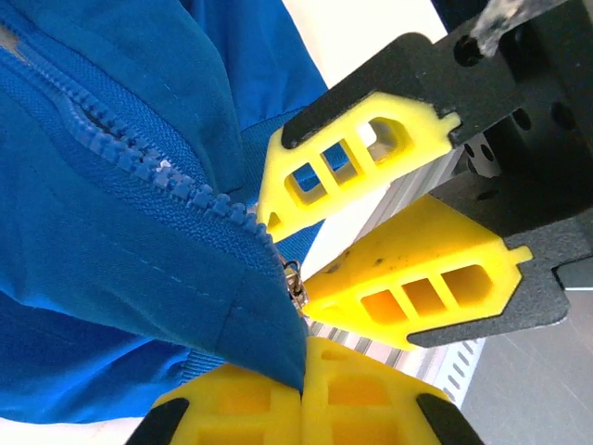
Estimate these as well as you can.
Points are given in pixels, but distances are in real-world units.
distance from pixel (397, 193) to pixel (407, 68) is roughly 23 centimeters
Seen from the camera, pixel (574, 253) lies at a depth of 8 centimeters.
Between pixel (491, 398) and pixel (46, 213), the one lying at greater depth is pixel (491, 398).
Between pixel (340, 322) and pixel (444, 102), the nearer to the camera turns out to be pixel (444, 102).
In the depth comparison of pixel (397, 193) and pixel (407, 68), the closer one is pixel (407, 68).
